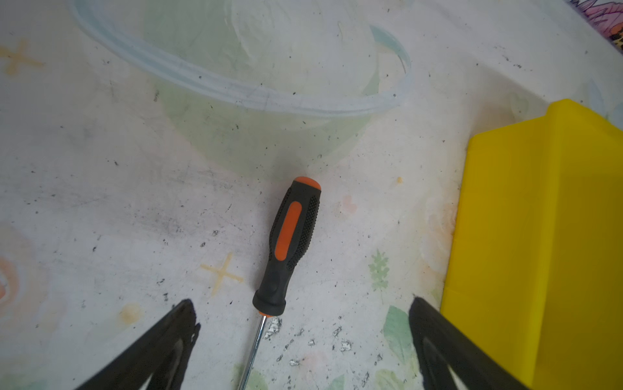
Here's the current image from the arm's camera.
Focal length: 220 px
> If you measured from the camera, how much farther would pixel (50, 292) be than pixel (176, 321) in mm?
59mm.
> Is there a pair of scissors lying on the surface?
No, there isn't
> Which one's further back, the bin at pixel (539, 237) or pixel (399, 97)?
Pixel (399, 97).
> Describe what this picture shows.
A screwdriver with a black and orange handle lies on a pale, faintly patterned surface between two dark gripper fingers, with a clear rounded container above it and a yellow bin to the right.
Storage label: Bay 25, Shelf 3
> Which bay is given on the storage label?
Bay 25
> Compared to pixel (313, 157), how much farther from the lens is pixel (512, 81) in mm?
74mm.
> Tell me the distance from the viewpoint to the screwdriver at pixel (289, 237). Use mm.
154mm.
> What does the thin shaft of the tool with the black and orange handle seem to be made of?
Shiny metal
